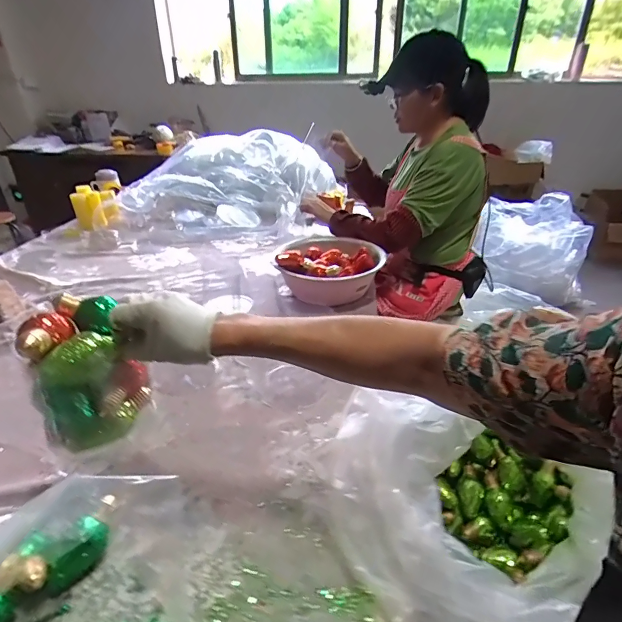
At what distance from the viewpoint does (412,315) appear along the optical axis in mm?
1253

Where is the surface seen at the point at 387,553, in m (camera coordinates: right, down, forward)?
(0.080, 0.255, 0.419)

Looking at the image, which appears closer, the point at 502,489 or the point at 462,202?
the point at 502,489

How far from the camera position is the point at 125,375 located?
0.432 metres

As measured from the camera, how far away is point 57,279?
115.3 cm

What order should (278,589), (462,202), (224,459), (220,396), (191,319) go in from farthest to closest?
(462,202)
(220,396)
(224,459)
(278,589)
(191,319)

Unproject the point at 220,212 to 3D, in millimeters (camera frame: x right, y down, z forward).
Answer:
(-355, -388, 1570)

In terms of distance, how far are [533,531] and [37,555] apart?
2.406 ft

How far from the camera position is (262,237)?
142.8 cm

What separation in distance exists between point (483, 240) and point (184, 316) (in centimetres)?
205.4

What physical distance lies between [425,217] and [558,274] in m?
1.625

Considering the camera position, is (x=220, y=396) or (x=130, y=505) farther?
(x=220, y=396)

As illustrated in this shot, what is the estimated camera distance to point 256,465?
0.581 m

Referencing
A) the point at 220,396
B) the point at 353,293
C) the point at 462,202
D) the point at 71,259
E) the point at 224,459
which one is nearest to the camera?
the point at 224,459

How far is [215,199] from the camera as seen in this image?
157.8 cm

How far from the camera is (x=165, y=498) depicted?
529 millimetres

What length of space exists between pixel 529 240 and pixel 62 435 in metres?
2.344

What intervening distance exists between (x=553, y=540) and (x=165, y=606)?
61.5 centimetres

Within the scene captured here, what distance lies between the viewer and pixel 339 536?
456mm

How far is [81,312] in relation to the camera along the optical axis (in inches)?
17.49

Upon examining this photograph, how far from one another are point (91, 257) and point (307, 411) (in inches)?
38.95

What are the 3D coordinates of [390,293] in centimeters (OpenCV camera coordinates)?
(24.2, -5.3, 121.2)

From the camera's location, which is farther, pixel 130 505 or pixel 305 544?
pixel 130 505
